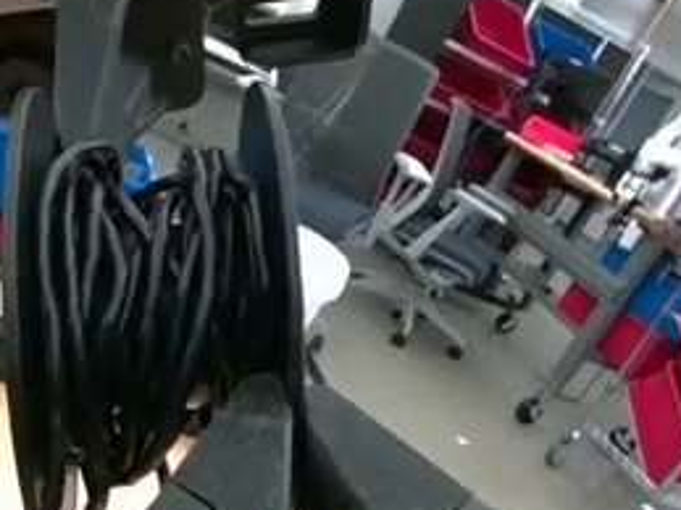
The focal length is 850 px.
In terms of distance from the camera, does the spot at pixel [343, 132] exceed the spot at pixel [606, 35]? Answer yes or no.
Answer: no
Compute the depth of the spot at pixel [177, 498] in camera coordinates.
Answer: Looks like 7 cm.
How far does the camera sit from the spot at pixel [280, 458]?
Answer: Looks like 8 cm.
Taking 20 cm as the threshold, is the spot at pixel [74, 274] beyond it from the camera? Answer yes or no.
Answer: no
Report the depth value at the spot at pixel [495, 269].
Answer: Estimated at 419 cm.
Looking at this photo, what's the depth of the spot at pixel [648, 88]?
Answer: Maybe 543 cm.
